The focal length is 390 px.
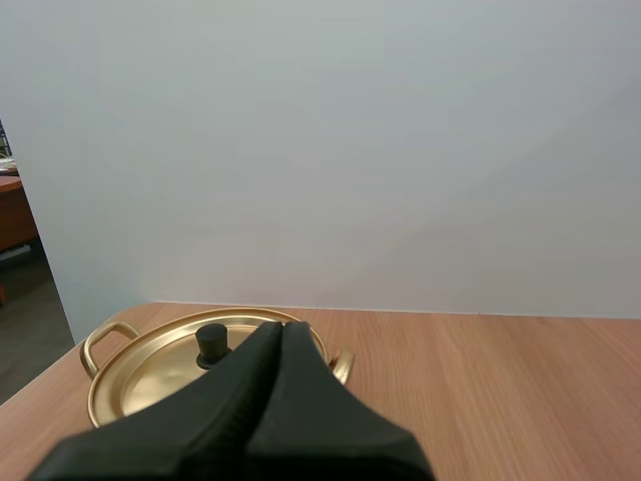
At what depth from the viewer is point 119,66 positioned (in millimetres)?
435

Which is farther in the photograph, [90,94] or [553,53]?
[90,94]

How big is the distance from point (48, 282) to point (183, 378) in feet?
8.508

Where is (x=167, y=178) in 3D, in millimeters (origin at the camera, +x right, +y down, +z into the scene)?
(-198, -75, 482)

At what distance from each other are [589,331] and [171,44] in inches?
22.47

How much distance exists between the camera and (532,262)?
464mm

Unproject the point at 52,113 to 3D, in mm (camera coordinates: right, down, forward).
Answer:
(-334, -153, 468)

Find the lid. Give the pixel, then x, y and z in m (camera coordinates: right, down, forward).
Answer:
[161, 366], at (-0.128, 0.098, 0.298)

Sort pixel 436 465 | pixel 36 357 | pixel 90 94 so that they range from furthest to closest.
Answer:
pixel 36 357 > pixel 90 94 > pixel 436 465

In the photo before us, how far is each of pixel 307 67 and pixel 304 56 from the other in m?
0.011

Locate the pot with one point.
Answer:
(98, 394)

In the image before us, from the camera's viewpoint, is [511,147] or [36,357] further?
[36,357]

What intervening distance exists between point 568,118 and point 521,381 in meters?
0.277

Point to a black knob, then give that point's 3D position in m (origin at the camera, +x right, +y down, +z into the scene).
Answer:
(211,342), at (-0.084, 0.074, 0.281)

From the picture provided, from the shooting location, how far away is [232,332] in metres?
0.345

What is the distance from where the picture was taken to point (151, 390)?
0.274 meters

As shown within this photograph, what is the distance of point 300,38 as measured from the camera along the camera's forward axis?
40.1cm

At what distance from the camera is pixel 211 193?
1.584 feet

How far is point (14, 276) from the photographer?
2.434 metres

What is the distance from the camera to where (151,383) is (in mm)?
281

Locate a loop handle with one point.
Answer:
(103,338)
